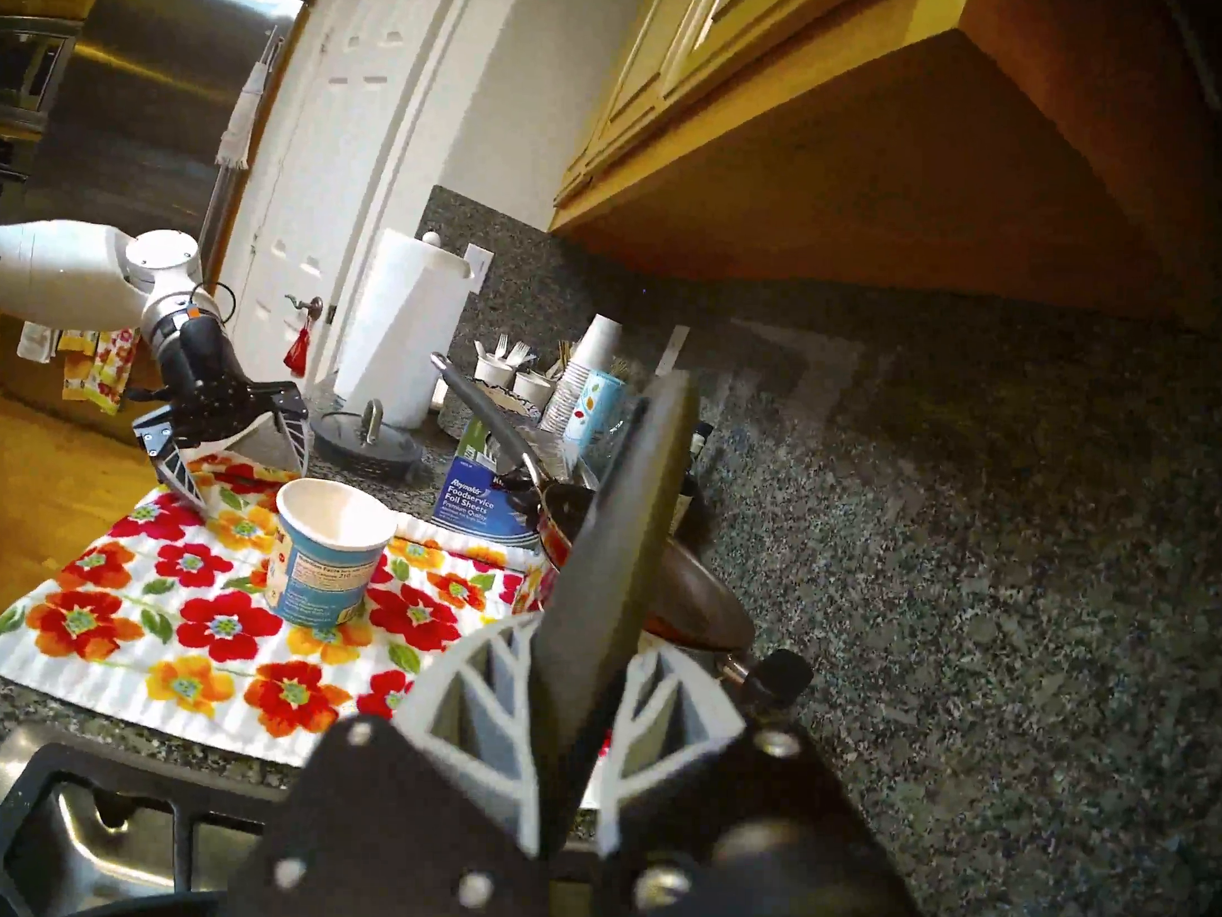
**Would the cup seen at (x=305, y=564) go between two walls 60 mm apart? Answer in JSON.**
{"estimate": false}

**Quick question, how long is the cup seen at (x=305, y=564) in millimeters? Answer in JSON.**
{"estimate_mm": 115}

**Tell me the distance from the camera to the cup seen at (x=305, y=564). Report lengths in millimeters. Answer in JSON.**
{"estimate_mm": 363}

